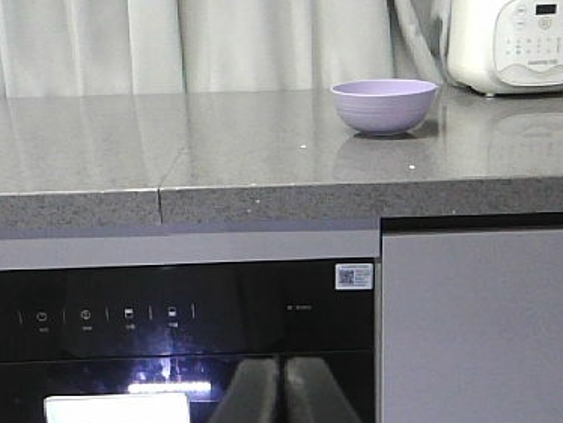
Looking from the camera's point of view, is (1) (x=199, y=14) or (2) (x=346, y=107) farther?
(1) (x=199, y=14)

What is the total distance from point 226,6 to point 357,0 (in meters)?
0.232

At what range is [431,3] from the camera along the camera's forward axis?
1363 mm

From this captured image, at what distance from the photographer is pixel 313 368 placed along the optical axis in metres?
0.112

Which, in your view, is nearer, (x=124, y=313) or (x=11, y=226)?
(x=11, y=226)

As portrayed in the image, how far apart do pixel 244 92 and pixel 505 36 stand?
45.7 centimetres

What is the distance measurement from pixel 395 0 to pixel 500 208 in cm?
67.5

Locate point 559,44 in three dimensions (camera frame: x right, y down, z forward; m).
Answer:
(0.415, -0.250, 1.142)

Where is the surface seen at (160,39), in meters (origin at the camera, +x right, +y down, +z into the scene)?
(-0.215, -0.304, 1.352)

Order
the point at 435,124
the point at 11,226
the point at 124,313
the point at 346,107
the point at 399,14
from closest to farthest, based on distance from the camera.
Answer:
the point at 11,226 < the point at 124,313 < the point at 346,107 < the point at 435,124 < the point at 399,14

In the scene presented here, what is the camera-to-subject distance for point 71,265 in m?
0.808

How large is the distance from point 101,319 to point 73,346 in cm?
4.8

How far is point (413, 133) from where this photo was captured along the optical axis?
0.974m

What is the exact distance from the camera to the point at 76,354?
845mm

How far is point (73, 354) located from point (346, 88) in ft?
1.597

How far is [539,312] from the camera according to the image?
81.7 cm

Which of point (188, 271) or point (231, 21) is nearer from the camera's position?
point (188, 271)

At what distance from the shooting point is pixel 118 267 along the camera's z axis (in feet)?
2.658

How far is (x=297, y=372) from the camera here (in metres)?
0.111

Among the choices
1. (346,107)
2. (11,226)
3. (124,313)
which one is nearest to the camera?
(11,226)

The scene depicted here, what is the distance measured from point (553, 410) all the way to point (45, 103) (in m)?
0.947

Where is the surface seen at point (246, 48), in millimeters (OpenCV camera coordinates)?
(-64, -292, 1369)

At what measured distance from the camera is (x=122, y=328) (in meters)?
0.834
